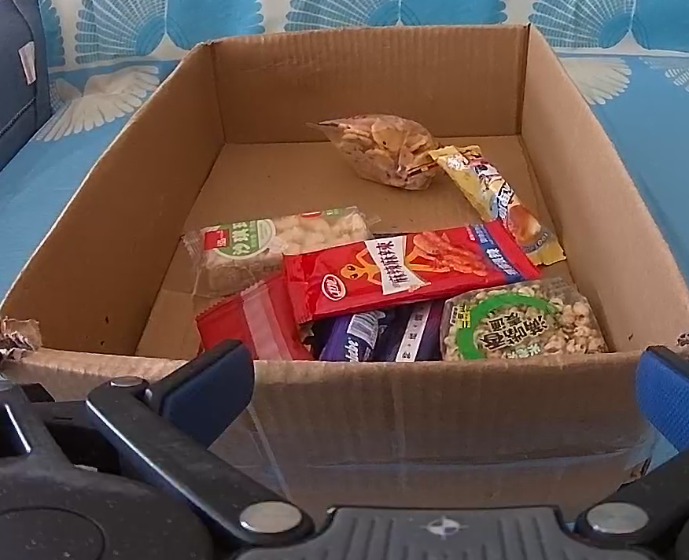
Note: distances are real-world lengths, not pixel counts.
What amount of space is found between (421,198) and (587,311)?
175mm

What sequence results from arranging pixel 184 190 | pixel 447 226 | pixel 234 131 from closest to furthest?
1. pixel 447 226
2. pixel 184 190
3. pixel 234 131

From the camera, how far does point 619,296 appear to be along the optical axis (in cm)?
25.2

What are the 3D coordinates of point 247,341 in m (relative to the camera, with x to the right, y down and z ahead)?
(-0.049, 0.031, 0.290)

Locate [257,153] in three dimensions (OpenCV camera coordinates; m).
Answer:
(-0.077, -0.107, 0.498)

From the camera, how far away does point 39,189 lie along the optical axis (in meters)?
0.550

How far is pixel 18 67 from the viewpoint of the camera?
2.069 feet

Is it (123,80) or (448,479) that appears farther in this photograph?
(123,80)

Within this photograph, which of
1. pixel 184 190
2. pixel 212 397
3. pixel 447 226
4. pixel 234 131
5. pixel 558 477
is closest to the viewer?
pixel 212 397

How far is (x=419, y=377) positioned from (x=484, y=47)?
33.6 cm

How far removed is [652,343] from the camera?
0.211 metres

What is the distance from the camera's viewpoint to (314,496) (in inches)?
9.31

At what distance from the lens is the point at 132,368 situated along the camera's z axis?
0.609 ft

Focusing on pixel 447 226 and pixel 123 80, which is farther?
pixel 123 80

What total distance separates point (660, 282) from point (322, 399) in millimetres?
134

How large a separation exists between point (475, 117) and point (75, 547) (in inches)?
18.46

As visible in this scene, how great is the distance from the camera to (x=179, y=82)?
0.415 m

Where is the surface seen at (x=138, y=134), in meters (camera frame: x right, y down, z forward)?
(-0.136, -0.090, 0.357)

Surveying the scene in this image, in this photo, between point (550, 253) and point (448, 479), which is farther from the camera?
point (550, 253)

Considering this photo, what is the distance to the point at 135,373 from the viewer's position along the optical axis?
18.5 cm

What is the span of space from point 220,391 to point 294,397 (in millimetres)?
81

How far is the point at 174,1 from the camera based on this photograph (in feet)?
2.148

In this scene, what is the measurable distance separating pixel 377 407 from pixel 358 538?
13.8cm
